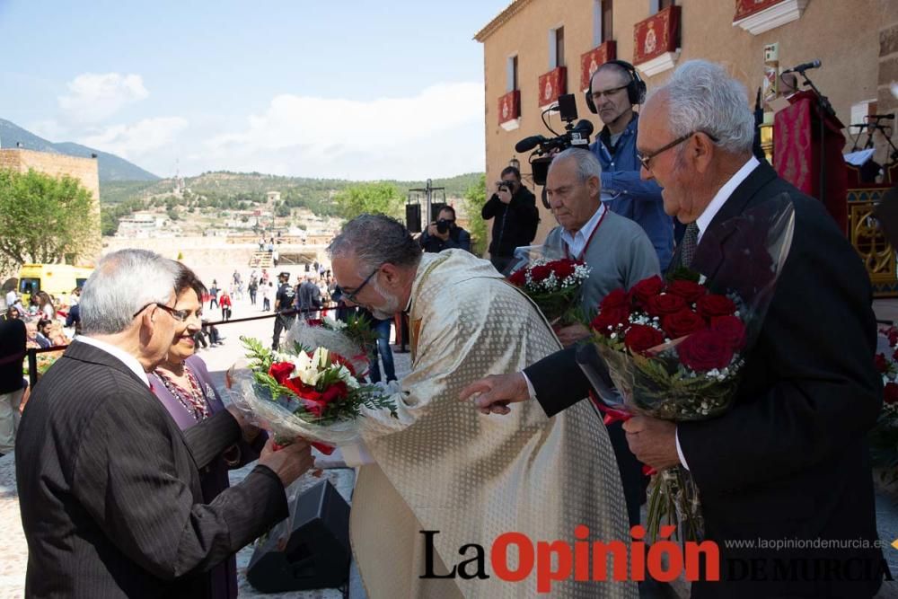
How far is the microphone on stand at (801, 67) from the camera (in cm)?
729.3
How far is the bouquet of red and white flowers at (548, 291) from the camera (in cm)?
338.5
